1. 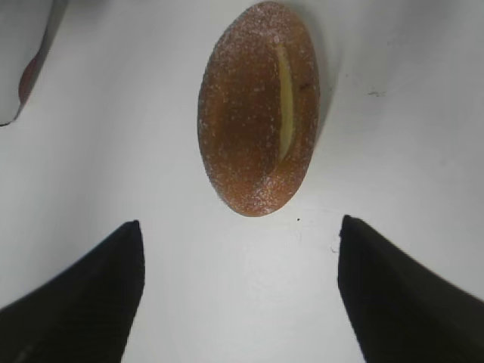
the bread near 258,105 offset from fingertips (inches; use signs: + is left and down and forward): (-0.4, -1.1, 2.7)
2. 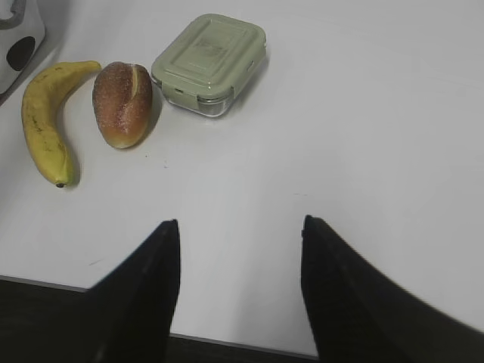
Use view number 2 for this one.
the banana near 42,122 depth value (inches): 16.1
